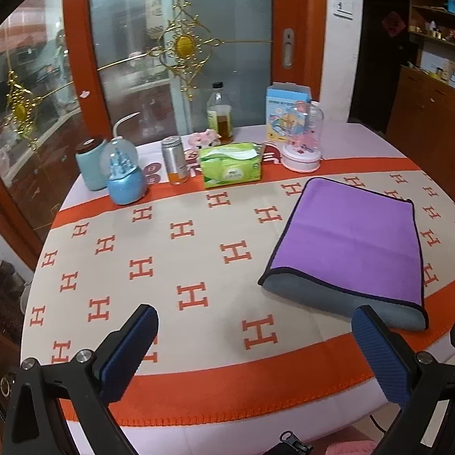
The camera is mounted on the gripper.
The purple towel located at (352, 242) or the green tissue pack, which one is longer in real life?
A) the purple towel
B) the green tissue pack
A) the purple towel
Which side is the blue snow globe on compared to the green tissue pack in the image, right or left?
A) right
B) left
B) left
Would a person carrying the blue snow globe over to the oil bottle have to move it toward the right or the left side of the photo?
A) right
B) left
A) right
